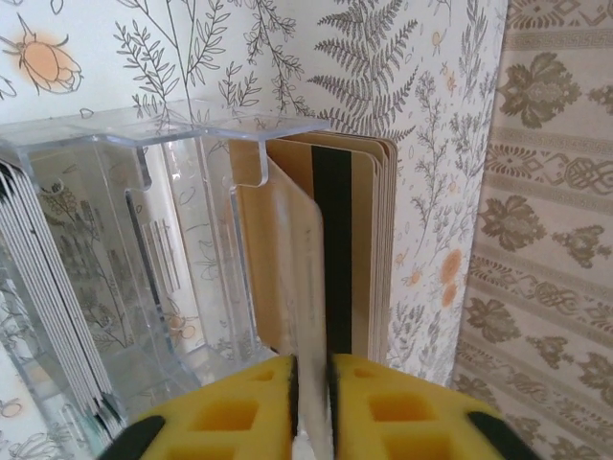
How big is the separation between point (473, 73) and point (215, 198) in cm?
25.4

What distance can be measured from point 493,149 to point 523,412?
0.352 m

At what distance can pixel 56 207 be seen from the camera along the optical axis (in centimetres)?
15.3

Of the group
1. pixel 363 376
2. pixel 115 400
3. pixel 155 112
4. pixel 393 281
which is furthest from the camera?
pixel 393 281

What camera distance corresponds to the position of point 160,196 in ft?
0.594

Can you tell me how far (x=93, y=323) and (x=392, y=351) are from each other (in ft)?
0.950

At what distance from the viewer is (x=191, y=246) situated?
200 mm

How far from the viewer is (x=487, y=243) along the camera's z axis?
45.2cm

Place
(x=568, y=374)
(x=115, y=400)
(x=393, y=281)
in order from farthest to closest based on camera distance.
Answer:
(x=568, y=374)
(x=393, y=281)
(x=115, y=400)

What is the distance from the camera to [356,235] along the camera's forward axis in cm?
10.1

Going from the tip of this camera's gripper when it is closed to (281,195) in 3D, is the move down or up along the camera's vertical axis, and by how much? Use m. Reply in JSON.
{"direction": "up", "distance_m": 0.044}

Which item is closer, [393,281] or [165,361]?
[165,361]

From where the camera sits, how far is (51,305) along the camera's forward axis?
0.371 feet

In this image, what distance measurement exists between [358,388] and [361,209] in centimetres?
4.4

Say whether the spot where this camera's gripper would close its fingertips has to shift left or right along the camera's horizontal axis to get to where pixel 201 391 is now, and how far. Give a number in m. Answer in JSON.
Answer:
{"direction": "left", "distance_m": 0.022}

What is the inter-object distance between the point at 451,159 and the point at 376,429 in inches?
12.53

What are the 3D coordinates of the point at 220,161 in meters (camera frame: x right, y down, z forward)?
(-0.046, -0.036, 0.195)

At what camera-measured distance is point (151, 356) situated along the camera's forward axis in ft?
0.674

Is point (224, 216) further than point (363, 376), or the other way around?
point (224, 216)

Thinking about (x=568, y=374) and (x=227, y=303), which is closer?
(x=227, y=303)

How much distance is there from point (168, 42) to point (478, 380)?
568 mm

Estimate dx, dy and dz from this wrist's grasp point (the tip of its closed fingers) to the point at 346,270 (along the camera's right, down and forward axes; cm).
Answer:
(1.0, -2.4, 1.6)

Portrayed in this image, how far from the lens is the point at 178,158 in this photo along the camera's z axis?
0.181 m

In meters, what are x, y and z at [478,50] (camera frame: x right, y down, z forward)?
(0.142, -0.151, 0.311)

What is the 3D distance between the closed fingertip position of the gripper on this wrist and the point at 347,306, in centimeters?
2.7

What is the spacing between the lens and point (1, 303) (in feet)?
0.501

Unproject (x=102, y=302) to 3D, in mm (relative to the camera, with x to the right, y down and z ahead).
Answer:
(-99, 35, 178)
